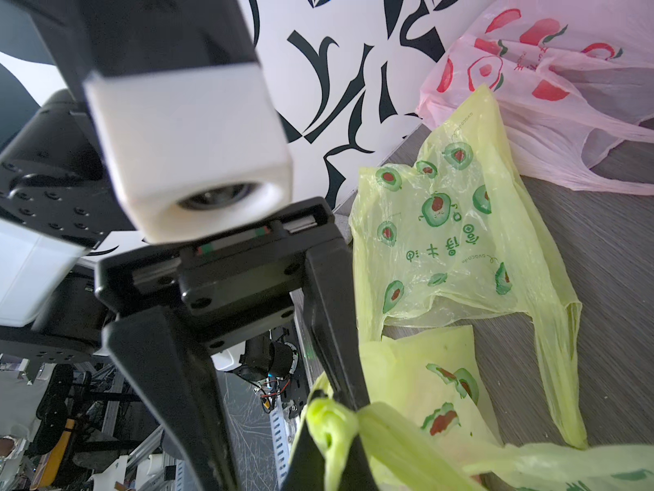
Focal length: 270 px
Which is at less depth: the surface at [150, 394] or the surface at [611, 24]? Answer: The surface at [150, 394] is closer.
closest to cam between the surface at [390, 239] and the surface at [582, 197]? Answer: The surface at [582, 197] is closest.
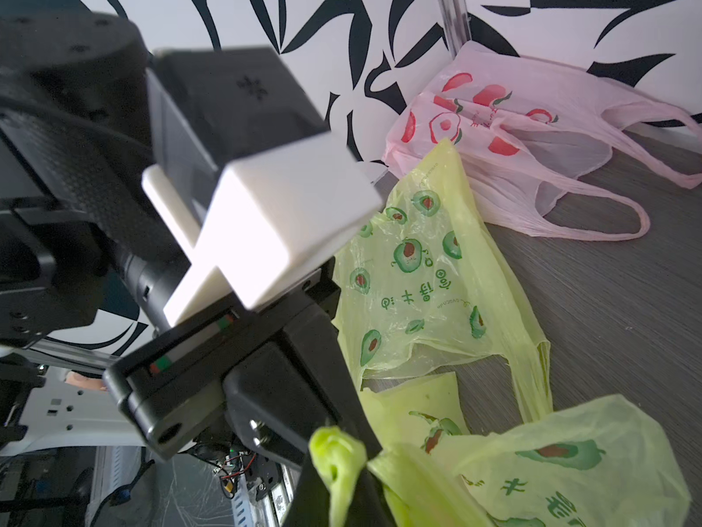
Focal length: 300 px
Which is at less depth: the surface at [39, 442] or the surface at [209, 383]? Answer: The surface at [209, 383] is closer.
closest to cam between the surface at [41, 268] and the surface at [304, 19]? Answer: The surface at [41, 268] is closest.
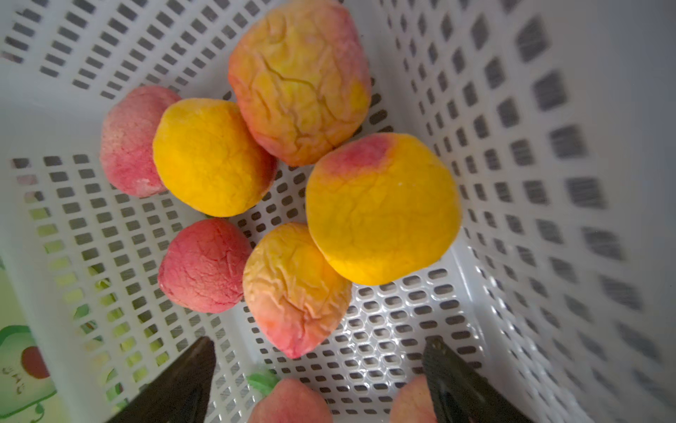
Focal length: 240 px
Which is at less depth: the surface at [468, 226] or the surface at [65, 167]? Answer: The surface at [468, 226] is closer.
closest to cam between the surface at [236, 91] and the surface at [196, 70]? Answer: The surface at [236, 91] is closest.
